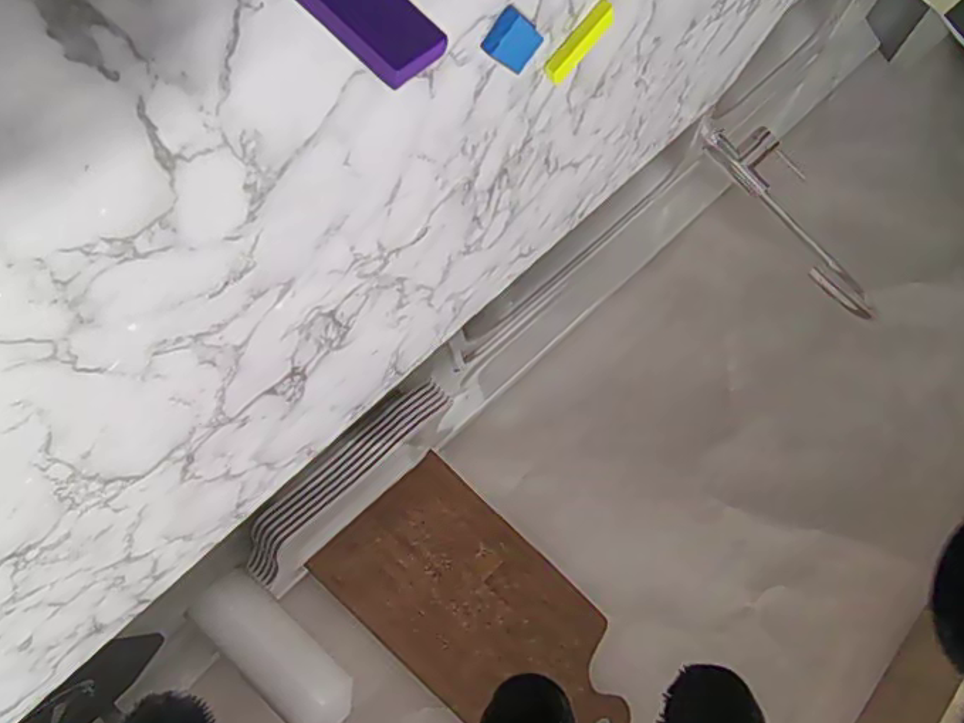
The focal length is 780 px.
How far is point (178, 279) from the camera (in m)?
0.28
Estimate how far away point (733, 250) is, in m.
0.92
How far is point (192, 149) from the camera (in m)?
0.23
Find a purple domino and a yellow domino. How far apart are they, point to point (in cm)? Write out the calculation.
Purple domino: pixel (359, 6), depth ≈ 19.7 cm
Yellow domino: pixel (579, 40), depth ≈ 40.1 cm
Offset in the image plane ≈ 12.5 cm
Depth offset = 40.1 − 19.7 = 20.4 cm
Straight-line distance = √(offset in the image plane² + depth offset²) = √(12.5² + 20.4²) = 23.9 cm
